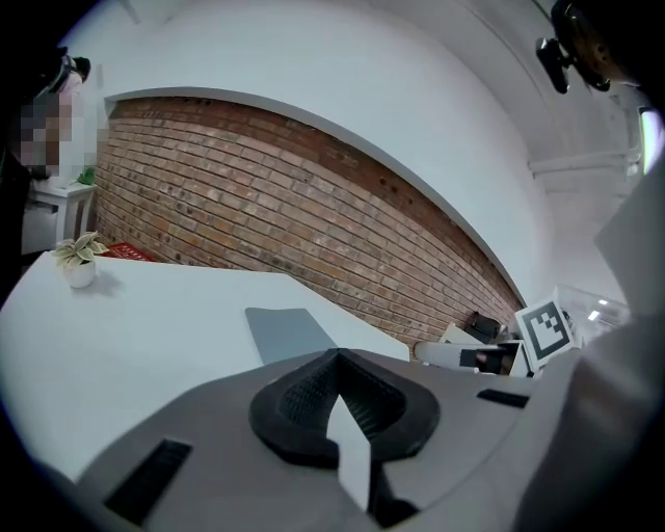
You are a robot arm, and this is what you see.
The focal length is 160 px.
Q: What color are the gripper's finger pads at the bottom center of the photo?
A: The finger pads are black.
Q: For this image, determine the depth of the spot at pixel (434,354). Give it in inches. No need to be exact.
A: Around 6 inches.
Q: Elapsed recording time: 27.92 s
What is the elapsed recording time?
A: 27.92 s
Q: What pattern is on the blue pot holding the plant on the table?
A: The pot is white, not blue.
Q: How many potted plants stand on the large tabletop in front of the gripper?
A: There is one potted plant on it.
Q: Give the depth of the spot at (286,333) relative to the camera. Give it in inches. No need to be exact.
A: Roughly 12 inches.
